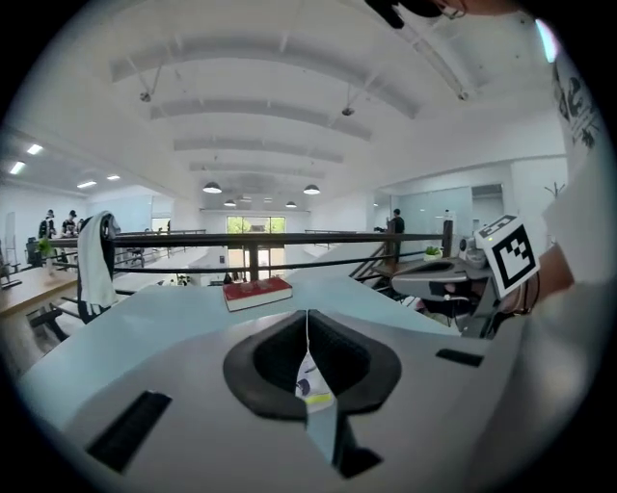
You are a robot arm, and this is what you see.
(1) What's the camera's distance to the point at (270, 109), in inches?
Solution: about 100.0 inches
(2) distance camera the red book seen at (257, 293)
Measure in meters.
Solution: about 0.533 meters
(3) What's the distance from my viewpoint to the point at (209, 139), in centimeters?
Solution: about 326.2 centimeters
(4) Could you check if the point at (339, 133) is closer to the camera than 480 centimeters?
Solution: yes
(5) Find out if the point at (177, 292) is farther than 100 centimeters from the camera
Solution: no
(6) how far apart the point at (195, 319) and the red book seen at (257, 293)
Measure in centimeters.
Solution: about 24.6 centimeters
